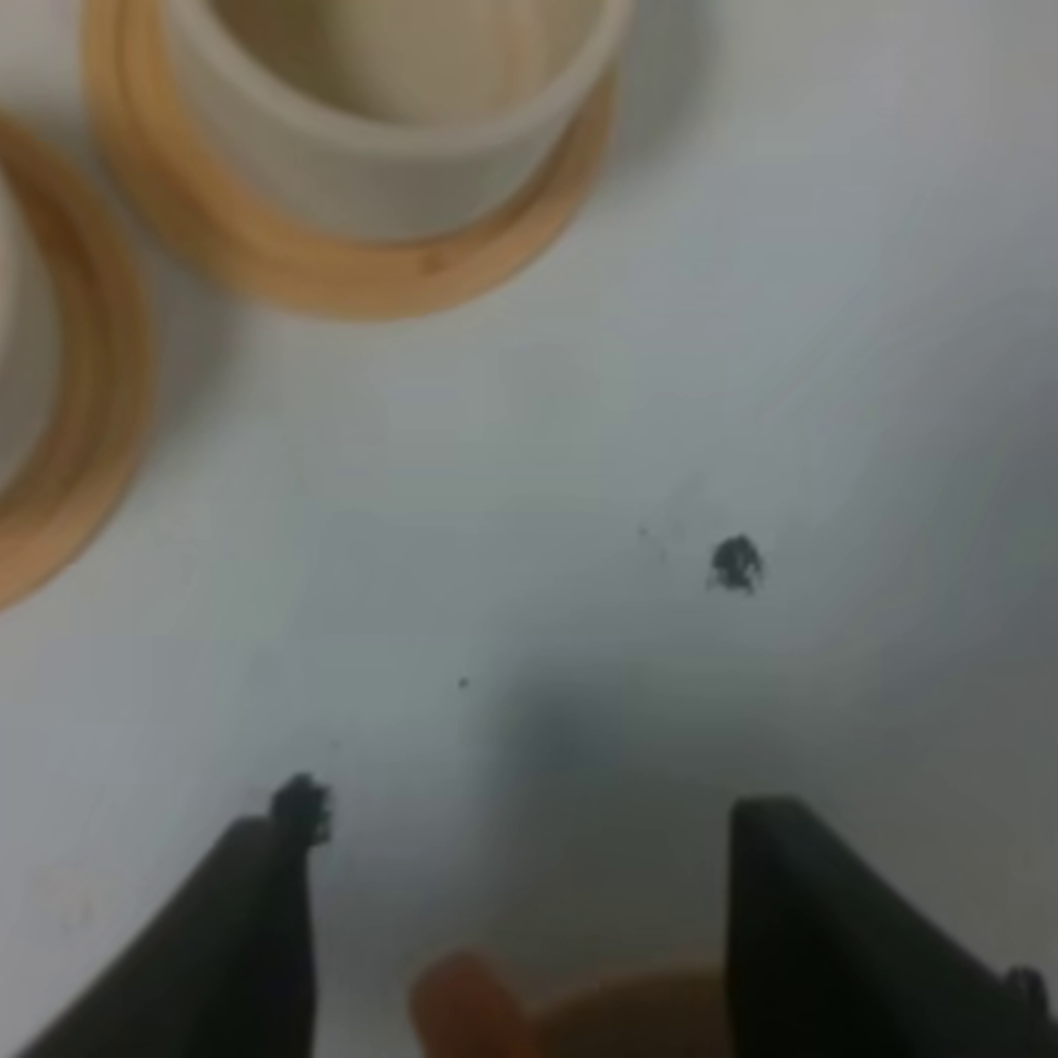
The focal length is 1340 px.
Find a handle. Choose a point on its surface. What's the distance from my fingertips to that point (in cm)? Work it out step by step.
Where the fingertips would meet: at (490, 866), depth ≈ 12.0 cm
Handle: at (470, 1017), depth ≈ 18.3 cm
Forward = object depth − fingertip depth = 18.3 − 12.0 = 6.3 cm
Right of the fingertips ≈ -0.1 cm
Down from the fingertips ≈ 3.6 cm
Total distance = √(forward² + right² + down²) = √(6.3² + (-0.1)² + 3.6²) = 7.3 cm
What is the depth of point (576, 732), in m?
0.189
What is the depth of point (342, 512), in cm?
18.6
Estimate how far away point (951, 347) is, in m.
0.203
